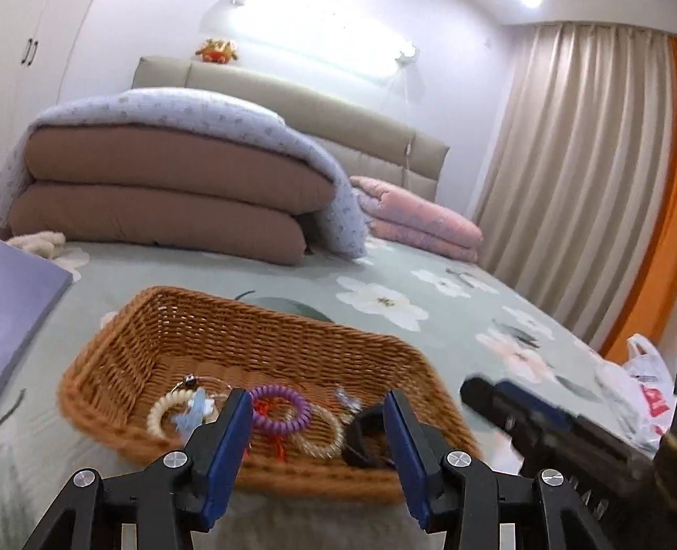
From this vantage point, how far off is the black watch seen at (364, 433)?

approx. 227 mm

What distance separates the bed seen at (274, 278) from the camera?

approx. 568 mm

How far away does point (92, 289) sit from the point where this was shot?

approx. 338 mm

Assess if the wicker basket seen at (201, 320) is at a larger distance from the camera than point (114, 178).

nope

